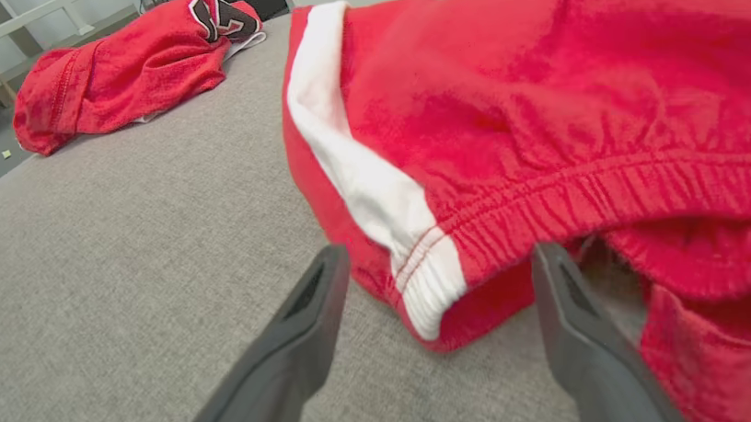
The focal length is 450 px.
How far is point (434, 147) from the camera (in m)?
0.13
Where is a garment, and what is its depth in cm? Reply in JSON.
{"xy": [97, 85], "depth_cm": 34.3}
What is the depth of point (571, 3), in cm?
15.2
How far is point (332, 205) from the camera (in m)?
0.14
